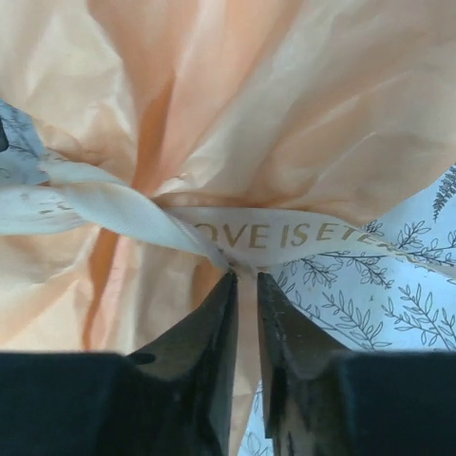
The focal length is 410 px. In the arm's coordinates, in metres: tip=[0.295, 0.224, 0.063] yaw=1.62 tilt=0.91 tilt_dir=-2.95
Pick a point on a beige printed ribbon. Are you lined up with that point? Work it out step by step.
Beige printed ribbon: pixel (257, 237)
Spot straight below the gripper: (255, 279)
Error right in the picture ≈ 0.003 m
Error up in the picture ≈ 0.017 m
Picture right, in the arm's axes = (cos(yaw), sin(yaw)) = (cos(1.62), sin(1.62)) = (-0.049, 0.999)
Picture up, in the arm's axes = (-sin(yaw), cos(yaw)) = (-0.999, -0.049)
Move = error right × picture right + error up × picture up = 0.003 × (-0.049, 0.999) + 0.017 × (-0.999, -0.049) = (-0.017, 0.002) m
New position = tip + move = (0.295, 0.224) + (-0.017, 0.002) = (0.278, 0.226) m
Distance to move = √((-0.017)² + 0.002²) = 0.017 m
Lined up (within 0.02 m)? 0.017 < 0.02, so yes
